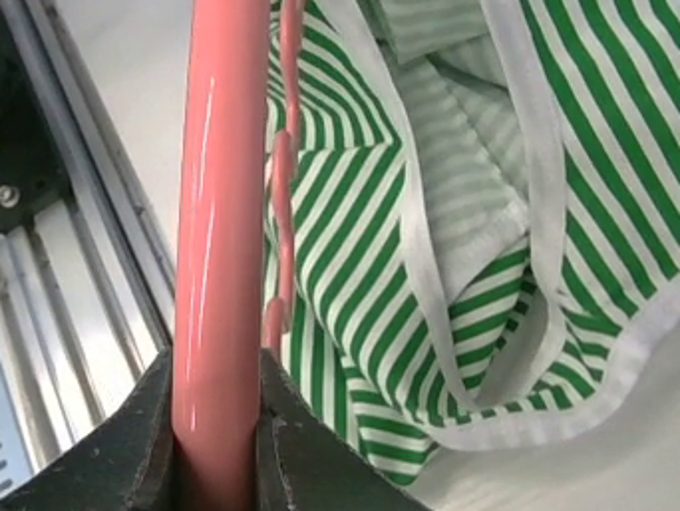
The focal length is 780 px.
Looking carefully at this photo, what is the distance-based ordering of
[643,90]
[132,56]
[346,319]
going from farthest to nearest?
1. [132,56]
2. [346,319]
3. [643,90]

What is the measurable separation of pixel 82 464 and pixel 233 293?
1.13 inches

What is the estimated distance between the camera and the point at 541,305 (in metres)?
0.32

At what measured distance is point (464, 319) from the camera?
30.6 cm

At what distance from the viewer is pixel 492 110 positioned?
31.9 cm

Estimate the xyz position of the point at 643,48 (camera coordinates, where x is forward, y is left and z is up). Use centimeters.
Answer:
(27.1, -9.9, 6.8)

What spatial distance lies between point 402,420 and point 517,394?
0.05 metres

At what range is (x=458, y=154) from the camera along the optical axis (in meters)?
0.32

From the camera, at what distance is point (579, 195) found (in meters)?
0.28

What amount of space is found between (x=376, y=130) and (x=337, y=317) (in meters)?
0.08

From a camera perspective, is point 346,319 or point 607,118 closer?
point 607,118

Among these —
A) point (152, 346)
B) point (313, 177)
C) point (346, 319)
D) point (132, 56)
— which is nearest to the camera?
point (346, 319)

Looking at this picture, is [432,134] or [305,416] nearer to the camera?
[305,416]

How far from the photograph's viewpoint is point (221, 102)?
0.353ft

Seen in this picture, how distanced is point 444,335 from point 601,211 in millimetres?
71

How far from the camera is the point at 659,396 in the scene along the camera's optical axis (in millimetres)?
332

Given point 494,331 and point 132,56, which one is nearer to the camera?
point 494,331

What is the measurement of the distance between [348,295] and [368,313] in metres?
0.01

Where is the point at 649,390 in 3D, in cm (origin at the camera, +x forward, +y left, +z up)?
(33.3, -12.5, -5.5)

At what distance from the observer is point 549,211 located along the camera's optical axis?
284 mm

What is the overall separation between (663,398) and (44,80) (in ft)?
1.28

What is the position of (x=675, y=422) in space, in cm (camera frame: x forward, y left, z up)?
(32.7, -13.2, -6.7)

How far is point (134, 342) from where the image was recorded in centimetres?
40.3
